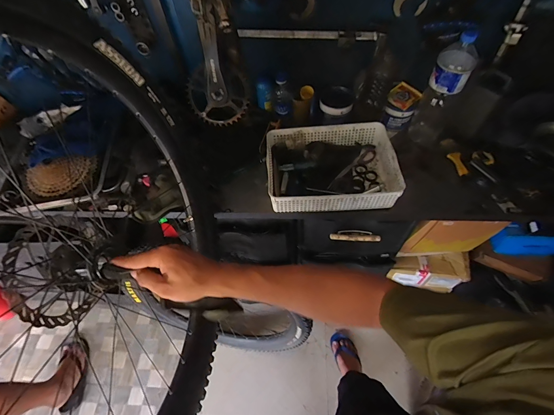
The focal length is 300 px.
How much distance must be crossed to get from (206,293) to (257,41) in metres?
0.685

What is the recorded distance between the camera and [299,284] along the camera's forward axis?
41.6 centimetres

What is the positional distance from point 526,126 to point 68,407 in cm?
197.7

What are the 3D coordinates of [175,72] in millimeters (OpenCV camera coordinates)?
(-298, -397, 878)

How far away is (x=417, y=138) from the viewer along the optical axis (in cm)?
91.3

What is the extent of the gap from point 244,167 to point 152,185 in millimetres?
261

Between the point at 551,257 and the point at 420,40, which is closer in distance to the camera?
the point at 420,40

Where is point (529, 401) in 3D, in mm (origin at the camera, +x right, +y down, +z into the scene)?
(174, 134, 206)

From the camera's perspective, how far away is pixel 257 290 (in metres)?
0.422

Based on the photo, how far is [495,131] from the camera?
86.6 centimetres

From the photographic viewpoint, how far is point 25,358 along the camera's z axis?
136.2cm

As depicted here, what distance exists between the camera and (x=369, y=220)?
80.8 centimetres

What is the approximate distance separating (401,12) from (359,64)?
0.485ft

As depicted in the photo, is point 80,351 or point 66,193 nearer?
point 66,193

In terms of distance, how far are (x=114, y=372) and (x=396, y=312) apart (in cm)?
147.7

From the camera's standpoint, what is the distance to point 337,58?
2.708 feet

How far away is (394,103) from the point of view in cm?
86.9

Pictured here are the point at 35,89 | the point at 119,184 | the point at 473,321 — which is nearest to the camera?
the point at 473,321

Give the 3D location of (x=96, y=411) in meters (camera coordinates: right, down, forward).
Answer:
(-0.776, 0.878, 1.282)

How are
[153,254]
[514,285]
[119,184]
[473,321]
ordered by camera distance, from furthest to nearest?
[514,285], [119,184], [153,254], [473,321]

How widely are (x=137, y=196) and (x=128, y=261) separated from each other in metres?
0.465

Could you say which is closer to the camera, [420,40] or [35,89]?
[420,40]

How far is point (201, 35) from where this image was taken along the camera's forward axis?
0.587 m
